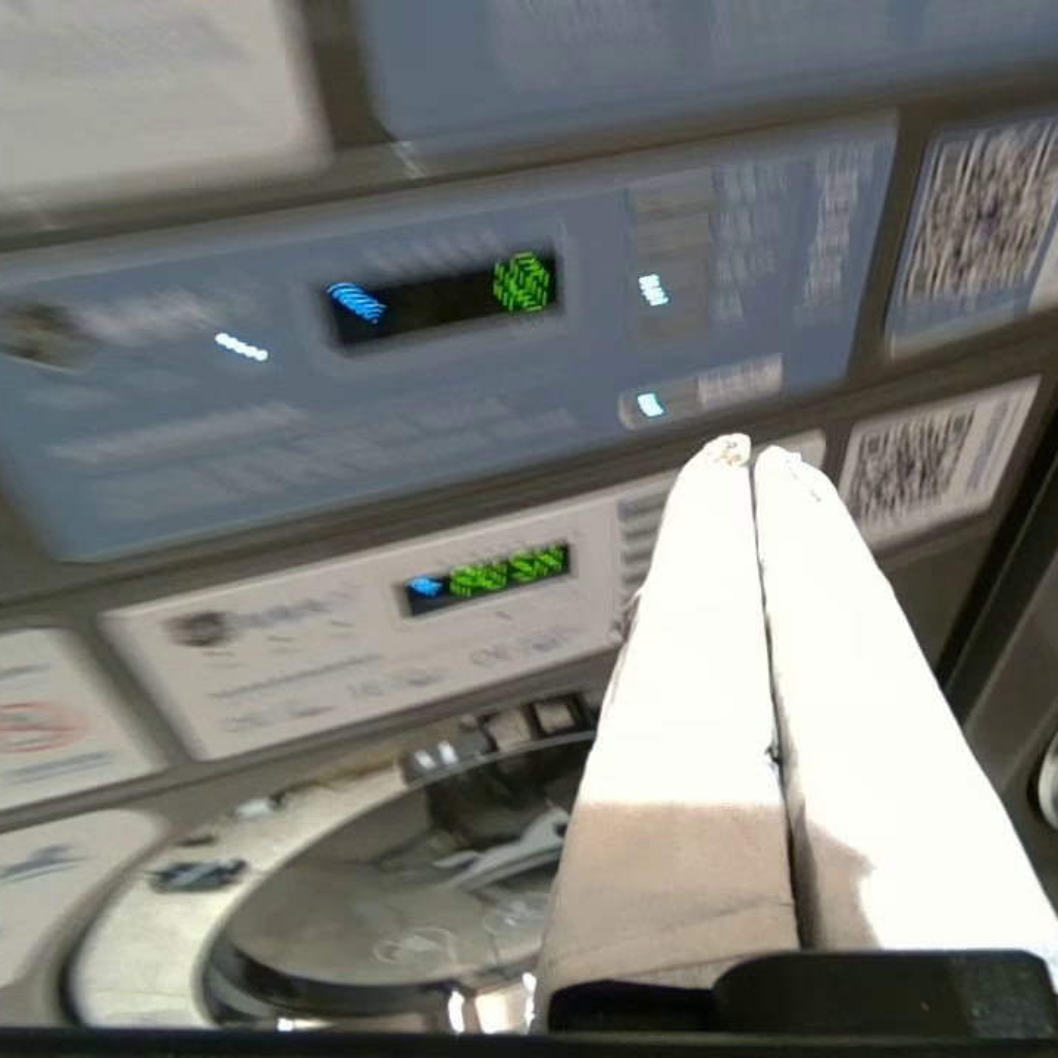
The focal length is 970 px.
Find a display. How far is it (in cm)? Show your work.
Position in the image: (507, 288)
Edge pixels: (330, 318), (557, 281)
Size in pixels = sqrt((557 - 330)^2 + (318 - 281)^2) = 230 px
Real size ≈ 6.5 cm
Distance from the camera = focal length * real size / size in pixels = 970 * 6.5 / 230 = 27.4 cm
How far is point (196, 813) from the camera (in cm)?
41.6
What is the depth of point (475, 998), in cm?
74.9
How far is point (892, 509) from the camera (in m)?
0.463
